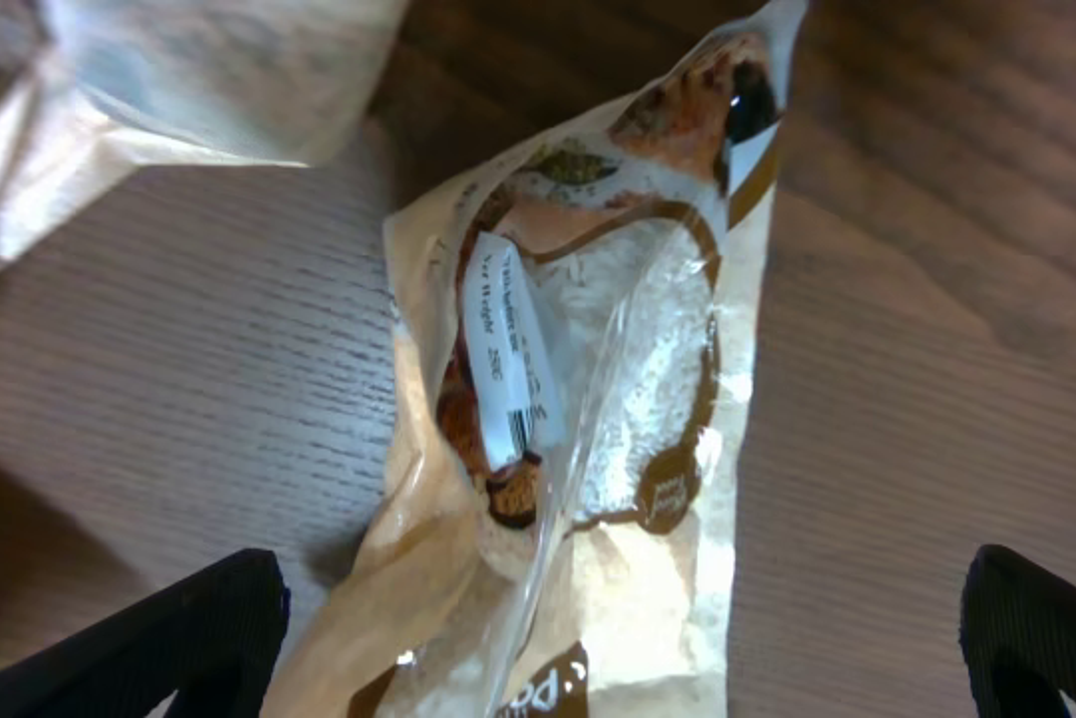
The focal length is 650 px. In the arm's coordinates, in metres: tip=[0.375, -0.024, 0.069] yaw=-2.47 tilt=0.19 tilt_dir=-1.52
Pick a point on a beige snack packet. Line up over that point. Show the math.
Beige snack packet: at (531, 601)
Where the gripper would land: (571, 509)
Offset right in the picture ~ -0.008 m
Offset up in the picture ~ -0.021 m
Picture right, in the arm's axes = (cos(yaw), sin(yaw)) = (cos(-2.47), sin(-2.47)) = (-0.783, -0.622)
Picture up, in the arm's axes = (-sin(yaw), cos(yaw)) = (0.622, -0.783)
Move = offset right * picture right + offset up * picture up = -0.008 * (-0.783, -0.622) + (-0.021) * (0.622, -0.783) = (-0.007, 0.021) m
Target = tip + move = (0.375, -0.024) + (-0.007, 0.021) = (0.368, -0.003) m
Length of the move = sqrt((-0.007)**2 + 0.021**2) = 0.022 m
Lined up already (within 0.02 m)? 0.022 >= 0.02, so no
